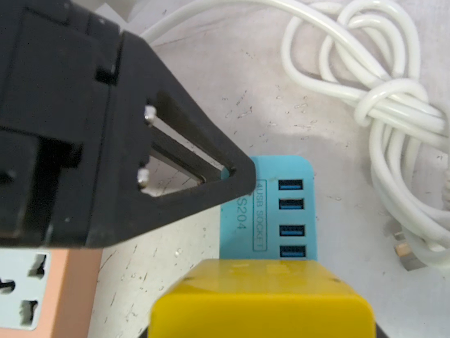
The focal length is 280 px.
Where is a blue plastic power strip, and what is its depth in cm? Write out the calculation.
Position in the image: (269, 220)
Edges: (221, 207), (314, 207)
Size in pixels = 314 - 221 = 93 px
Real size ~ 4.8 cm
Depth = focal length * real size / size in pixels = 280 * 4.8 / 93 = 14.5 cm
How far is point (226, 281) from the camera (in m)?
0.09
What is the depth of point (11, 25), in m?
0.07
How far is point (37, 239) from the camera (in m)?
0.07
